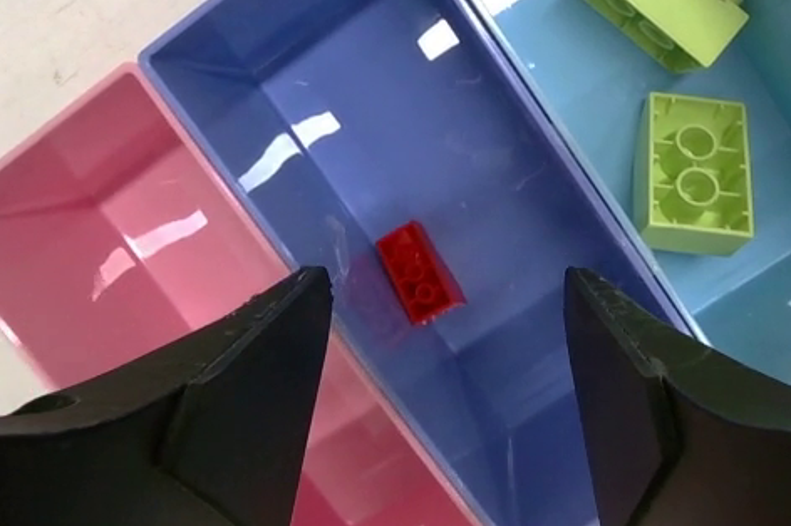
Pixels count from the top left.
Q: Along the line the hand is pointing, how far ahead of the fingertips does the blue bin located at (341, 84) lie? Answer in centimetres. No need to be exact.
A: Around 9 centimetres forward.
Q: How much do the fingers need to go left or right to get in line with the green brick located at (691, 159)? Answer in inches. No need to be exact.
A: Roughly 3 inches to the right for the green brick located at (691, 159).
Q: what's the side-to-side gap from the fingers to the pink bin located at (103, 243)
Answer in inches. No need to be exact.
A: For the pink bin located at (103, 243): 5 inches to the left.
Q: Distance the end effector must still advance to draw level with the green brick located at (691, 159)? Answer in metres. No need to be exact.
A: 0.06 metres more.
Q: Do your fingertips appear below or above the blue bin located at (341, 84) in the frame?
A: The fingertips appear below the blue bin located at (341, 84) in the frame.
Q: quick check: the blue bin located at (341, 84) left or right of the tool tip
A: My answer: left.
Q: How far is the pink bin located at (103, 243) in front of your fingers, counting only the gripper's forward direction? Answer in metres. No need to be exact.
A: The pink bin located at (103, 243) is 0.05 metres ahead.
